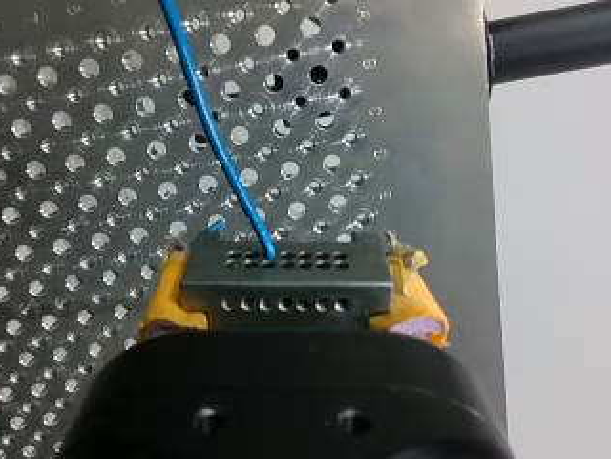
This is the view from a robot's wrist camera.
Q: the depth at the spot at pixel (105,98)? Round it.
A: 11in.
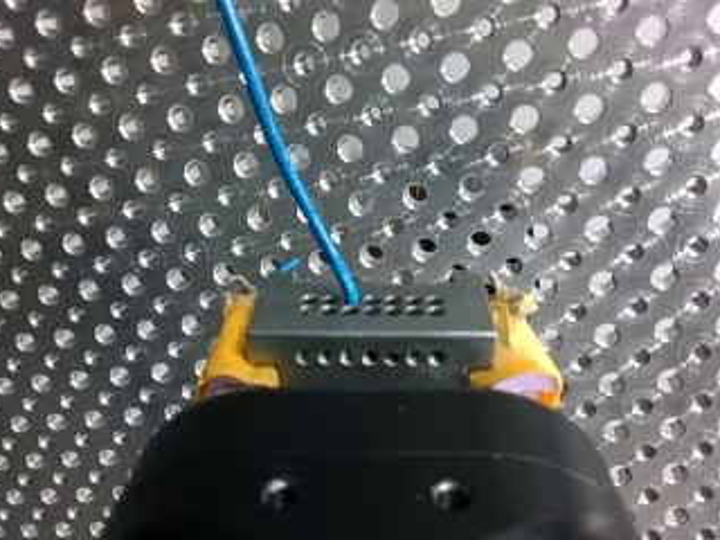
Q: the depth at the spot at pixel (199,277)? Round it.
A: 12in.
